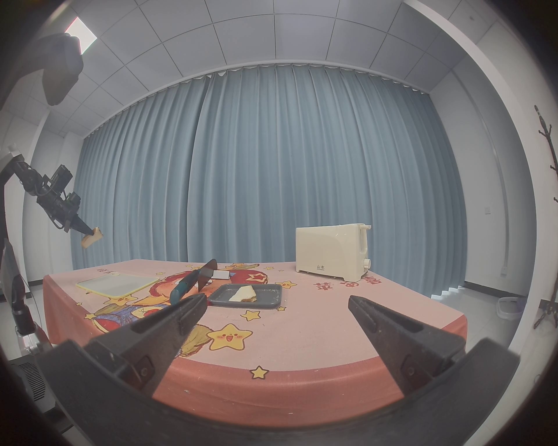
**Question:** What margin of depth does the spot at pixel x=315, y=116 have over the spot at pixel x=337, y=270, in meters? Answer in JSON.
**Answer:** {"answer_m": 0.84}

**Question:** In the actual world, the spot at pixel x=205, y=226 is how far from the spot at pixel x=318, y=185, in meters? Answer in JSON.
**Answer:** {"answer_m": 1.02}

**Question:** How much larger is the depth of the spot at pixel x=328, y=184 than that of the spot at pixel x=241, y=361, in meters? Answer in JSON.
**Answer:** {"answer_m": 1.06}

